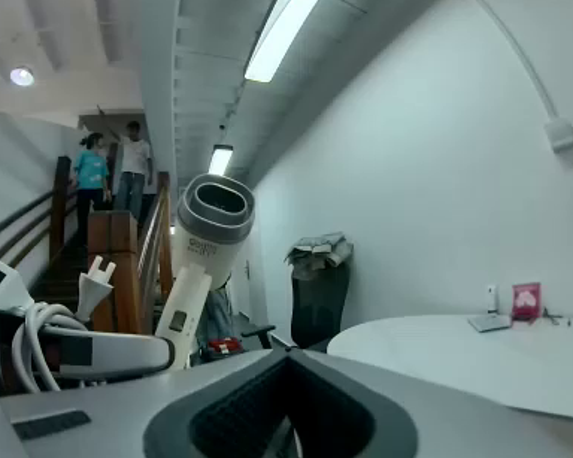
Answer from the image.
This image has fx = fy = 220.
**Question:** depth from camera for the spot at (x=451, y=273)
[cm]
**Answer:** 81.0 cm

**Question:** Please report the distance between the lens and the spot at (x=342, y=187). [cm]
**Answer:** 146.9 cm

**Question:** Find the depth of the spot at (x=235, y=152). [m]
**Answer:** 2.917 m

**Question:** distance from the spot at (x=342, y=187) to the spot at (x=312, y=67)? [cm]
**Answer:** 105.0 cm

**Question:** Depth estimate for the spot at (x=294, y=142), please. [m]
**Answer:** 2.078 m

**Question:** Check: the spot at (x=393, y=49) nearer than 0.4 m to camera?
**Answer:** No

